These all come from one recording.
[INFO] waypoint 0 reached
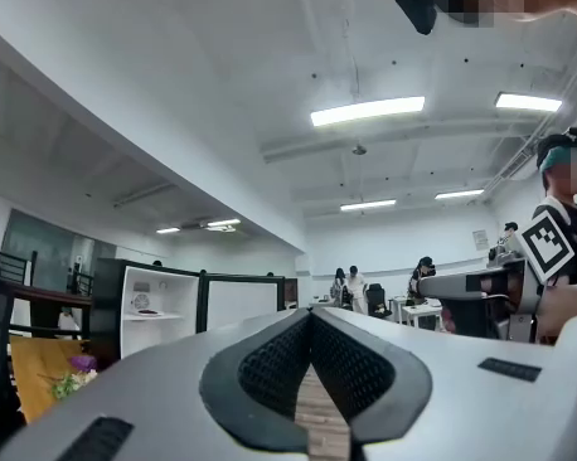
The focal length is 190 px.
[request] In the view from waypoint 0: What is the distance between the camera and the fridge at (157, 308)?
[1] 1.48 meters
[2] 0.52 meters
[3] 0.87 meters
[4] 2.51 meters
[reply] [3] 0.87 meters
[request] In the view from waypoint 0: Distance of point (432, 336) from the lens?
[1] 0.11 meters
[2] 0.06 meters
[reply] [2] 0.06 meters
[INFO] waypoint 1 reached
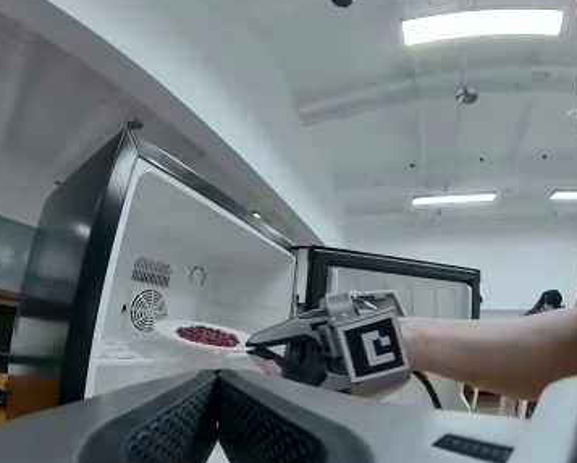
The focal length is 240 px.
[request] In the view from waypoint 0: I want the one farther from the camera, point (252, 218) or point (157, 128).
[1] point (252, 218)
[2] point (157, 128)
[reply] [1] point (252, 218)
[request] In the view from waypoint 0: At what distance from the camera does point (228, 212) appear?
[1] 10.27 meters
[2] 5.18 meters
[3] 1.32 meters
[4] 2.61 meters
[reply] [4] 2.61 meters
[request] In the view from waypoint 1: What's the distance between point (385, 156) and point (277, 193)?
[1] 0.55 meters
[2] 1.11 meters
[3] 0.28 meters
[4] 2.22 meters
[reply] [4] 2.22 meters
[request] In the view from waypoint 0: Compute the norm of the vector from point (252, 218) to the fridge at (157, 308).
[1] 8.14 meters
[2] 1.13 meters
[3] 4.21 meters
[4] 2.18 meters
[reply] [4] 2.18 meters
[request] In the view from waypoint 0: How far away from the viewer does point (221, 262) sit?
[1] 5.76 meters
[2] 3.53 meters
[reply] [1] 5.76 meters
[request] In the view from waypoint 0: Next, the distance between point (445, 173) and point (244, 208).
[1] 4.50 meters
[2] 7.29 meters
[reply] [1] 4.50 meters
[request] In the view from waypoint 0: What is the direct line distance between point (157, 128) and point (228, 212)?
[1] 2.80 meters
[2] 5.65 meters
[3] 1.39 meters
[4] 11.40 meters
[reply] [3] 1.39 meters
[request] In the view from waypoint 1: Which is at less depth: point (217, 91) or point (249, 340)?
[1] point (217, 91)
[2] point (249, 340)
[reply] [2] point (249, 340)
